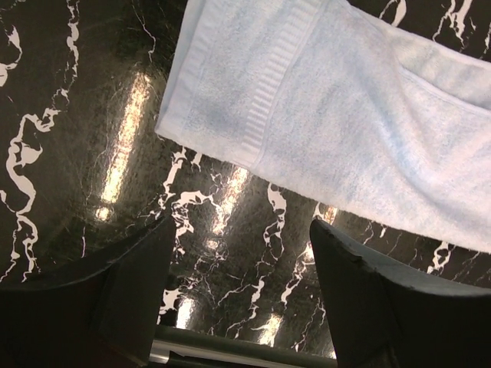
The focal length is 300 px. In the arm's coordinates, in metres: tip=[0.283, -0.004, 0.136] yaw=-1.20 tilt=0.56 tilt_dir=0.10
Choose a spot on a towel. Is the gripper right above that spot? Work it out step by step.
Towel: at (351, 111)
Spot straight below the gripper: (220, 162)
Gap right in the picture ≈ 0.112 m
Gap up in the picture ≈ 0.046 m
Picture right, in the arm's axes = (cos(yaw), sin(yaw)) = (cos(-1.20), sin(-1.20)) = (0.362, -0.932)
Picture up, in the arm's axes = (-sin(yaw), cos(yaw)) = (0.932, 0.362)
Move = gap right · picture right + gap up · picture up = 0.112 · (0.362, -0.932) + 0.046 · (0.932, 0.362) = (0.083, -0.088) m
Target = tip + move = (0.283, -0.004) + (0.083, -0.088) = (0.366, -0.092) m
Distance to move = √(0.083² + (-0.088)²) = 0.121 m
Lined up (within 0.02 m)? 0.121 ≥ 0.02, so no
